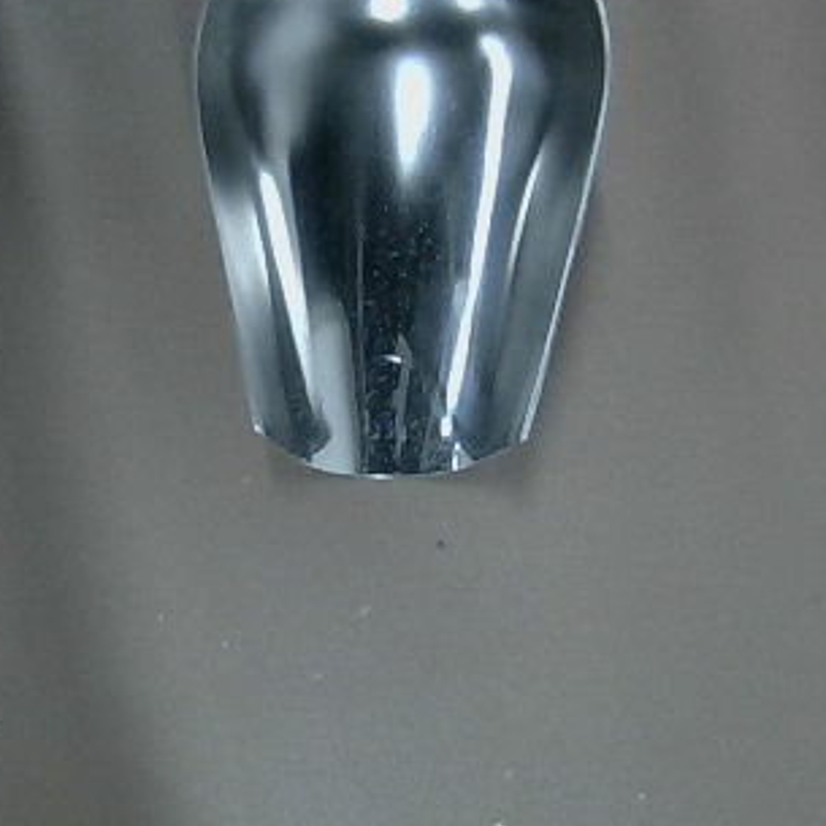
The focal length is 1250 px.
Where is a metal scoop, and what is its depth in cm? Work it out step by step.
Pixel: (404, 25)
Opposite edges: (207, 153), (594, 153)
Apparent size = 594 - 207 = 387 px
True size ≈ 9.1 cm
Depth = focal length × true size / apparent size = 1250 × 9.1 / 387 = 29.4 cm
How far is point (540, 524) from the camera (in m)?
0.337
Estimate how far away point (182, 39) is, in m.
0.328
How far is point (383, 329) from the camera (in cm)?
30.7
